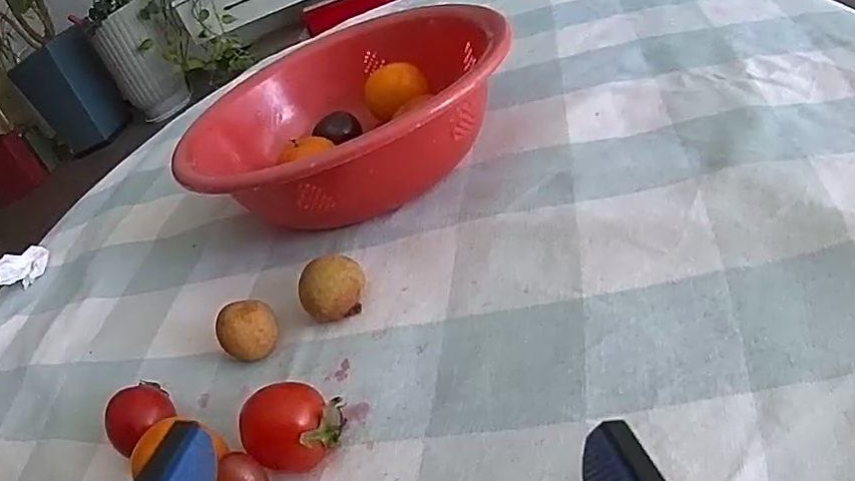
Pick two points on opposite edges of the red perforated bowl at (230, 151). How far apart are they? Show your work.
Actual size ≈ 15.1 cm
Edge pixels: (215, 193), (509, 46)
Apparent size = √((509 − 215)² + (193 − 46)²) = 329 px
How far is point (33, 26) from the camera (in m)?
2.31
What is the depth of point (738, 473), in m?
0.14
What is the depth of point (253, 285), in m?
0.30
